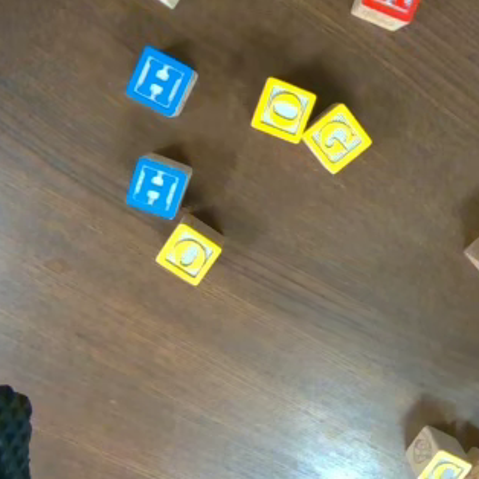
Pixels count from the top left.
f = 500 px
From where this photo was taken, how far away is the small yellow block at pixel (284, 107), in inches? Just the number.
11
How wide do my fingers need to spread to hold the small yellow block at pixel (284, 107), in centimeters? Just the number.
3
